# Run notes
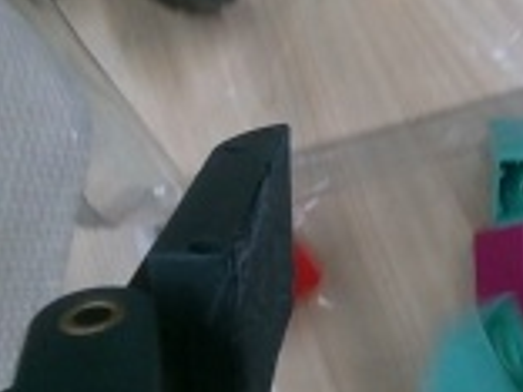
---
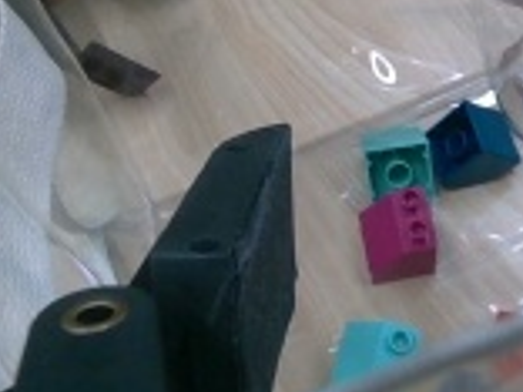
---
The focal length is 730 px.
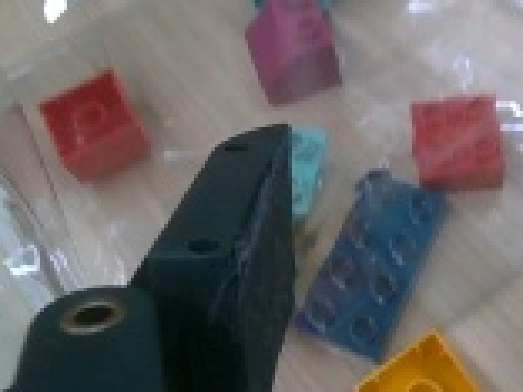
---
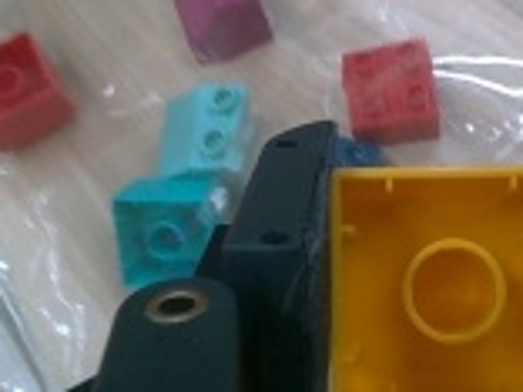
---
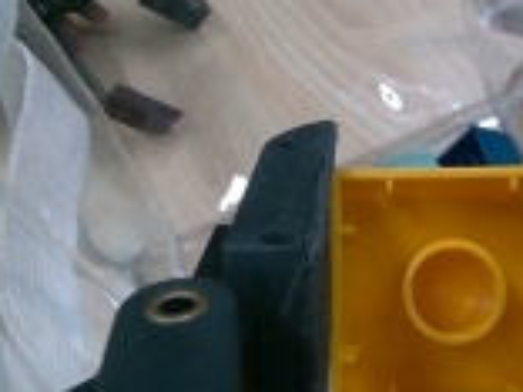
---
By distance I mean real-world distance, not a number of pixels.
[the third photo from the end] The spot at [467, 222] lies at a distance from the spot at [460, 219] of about 0.003 metres.
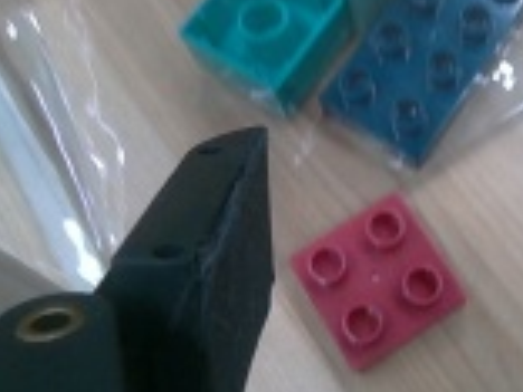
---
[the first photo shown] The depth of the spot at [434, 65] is 0.290 metres.
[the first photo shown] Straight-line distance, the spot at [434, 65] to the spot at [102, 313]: 0.241 metres.
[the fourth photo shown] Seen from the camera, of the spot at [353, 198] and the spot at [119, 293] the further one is the spot at [119, 293].
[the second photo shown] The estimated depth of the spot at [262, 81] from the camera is 0.404 metres.
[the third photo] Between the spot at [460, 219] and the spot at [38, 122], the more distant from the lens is the spot at [38, 122].
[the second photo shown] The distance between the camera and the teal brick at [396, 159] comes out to 0.343 metres.
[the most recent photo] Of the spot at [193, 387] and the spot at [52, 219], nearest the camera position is the spot at [193, 387].
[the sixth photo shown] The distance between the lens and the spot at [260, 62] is 0.191 metres.
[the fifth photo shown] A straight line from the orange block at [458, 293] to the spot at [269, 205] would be 0.028 metres long.
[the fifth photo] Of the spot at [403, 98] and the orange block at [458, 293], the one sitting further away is the spot at [403, 98].
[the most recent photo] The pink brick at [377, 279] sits 0.172 metres from the camera.
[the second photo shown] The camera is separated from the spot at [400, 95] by 0.386 metres.
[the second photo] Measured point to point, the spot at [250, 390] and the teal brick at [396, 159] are 0.275 metres apart.
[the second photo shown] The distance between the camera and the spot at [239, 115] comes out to 0.396 metres.
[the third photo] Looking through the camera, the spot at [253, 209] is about 0.084 metres away.
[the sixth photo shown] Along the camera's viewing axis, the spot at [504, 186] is 0.181 metres out.
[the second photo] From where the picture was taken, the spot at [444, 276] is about 0.337 metres away.
